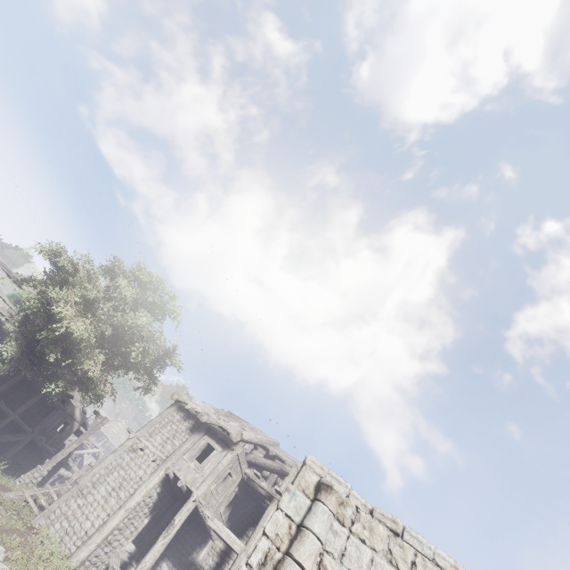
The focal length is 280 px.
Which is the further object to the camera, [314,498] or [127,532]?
[127,532]

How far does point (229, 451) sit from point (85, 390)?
8541 millimetres

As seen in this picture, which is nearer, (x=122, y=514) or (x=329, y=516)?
(x=329, y=516)

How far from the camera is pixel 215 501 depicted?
14656 millimetres

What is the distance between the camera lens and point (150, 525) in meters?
18.1

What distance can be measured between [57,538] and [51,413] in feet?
45.7

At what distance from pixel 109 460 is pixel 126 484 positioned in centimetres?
166

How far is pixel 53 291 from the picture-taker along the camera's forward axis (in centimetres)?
1397

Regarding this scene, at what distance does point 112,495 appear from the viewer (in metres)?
13.1

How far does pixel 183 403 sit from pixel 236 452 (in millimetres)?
4684

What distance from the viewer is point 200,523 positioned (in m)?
15.6

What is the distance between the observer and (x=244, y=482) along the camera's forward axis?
1673 centimetres

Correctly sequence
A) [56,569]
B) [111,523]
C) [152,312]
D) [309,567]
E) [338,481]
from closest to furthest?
[309,567] < [338,481] < [56,569] < [111,523] < [152,312]

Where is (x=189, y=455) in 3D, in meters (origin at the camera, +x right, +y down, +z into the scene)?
(-4.96, 8.83, 14.75)

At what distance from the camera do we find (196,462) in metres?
14.4

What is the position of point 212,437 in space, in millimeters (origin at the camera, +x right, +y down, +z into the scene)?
(-3997, 8412, 15695)

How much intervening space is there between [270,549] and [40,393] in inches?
923

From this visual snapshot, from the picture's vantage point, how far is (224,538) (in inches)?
542

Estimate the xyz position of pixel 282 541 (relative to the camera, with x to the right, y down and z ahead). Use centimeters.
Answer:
(-5, 599, 667)

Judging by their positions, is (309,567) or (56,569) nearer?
(309,567)

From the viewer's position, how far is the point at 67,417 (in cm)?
2580

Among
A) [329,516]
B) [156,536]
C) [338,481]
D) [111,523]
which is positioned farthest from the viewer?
[156,536]

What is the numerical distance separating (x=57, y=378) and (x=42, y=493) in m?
5.52
